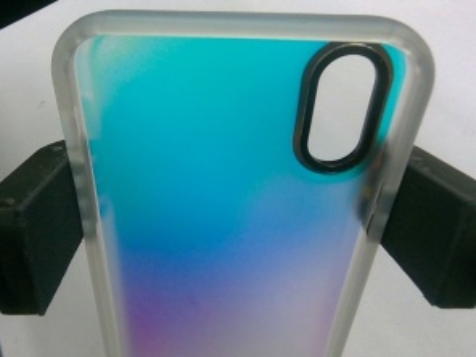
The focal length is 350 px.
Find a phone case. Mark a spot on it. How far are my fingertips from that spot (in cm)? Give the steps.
Where the fingertips would meet: at (226, 184), depth ≈ 11.2 cm
Phone case: at (233, 224), depth ≈ 8.2 cm
Ahead = object depth - fingertip depth = 8.2 - 11.2 = -3.0 cm
Right of the fingertips ≈ -0.1 cm
Down from the fingertips ≈ 0.8 cm
Straight-line distance = √(ahead² + right² + down²) = √((-3.0)² + (-0.1)² + 0.8²) = 3.1 cm
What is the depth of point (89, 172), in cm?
7.5
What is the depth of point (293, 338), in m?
0.10
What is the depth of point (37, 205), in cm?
6.4
